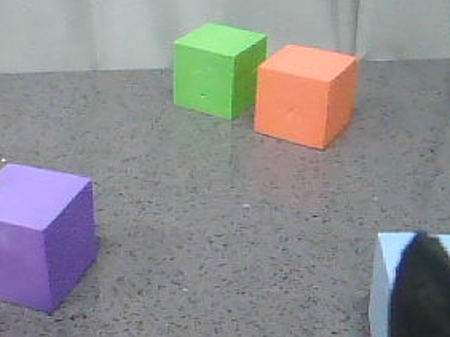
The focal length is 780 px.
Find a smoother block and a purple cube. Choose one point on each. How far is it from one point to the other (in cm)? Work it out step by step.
Smoother block: pixel (217, 58), depth ≈ 66.2 cm
Purple cube: pixel (26, 225), depth ≈ 43.7 cm
Gap across the image ≈ 17.3 cm
Depth gap = 66.2 - 43.7 = 22.5 cm
Total distance = √(gap across the image² + depth gap²) = √(17.3² + 22.5²) = 28.4 cm
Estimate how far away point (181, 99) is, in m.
0.706
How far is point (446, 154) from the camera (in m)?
0.623
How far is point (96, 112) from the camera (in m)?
0.703
